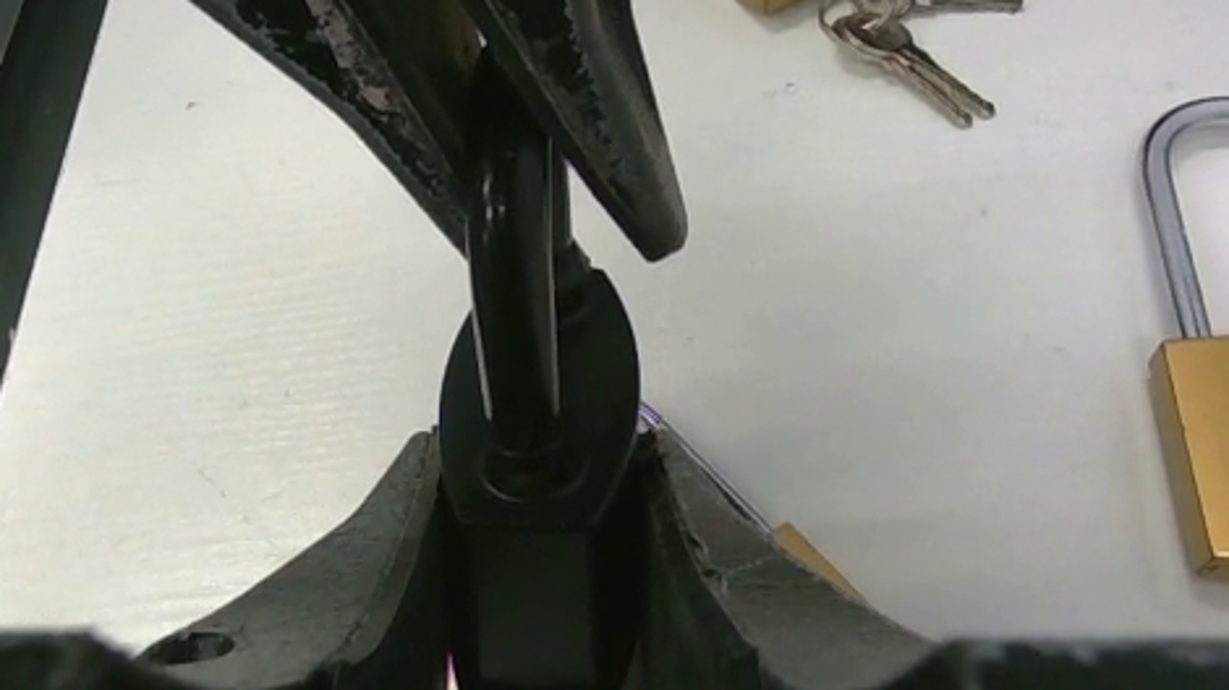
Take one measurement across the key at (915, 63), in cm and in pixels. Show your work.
True span: about 4.4 cm
Edges: (848, 15), (988, 116)
Apparent span = sqrt((988 - 848)^2 + (116 - 15)^2) = 173 px
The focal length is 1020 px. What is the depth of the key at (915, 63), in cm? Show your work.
Depth = focal length * true span / apparent span = 1020 * 4.4 / 173 = 25.9 cm
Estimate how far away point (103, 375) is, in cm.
23.0
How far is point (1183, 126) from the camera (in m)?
0.231
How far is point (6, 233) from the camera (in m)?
0.277
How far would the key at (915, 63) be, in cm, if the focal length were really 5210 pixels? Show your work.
Depth = focal length * true span / apparent span = 5210 * 4.4 / 173 = 132.5 cm
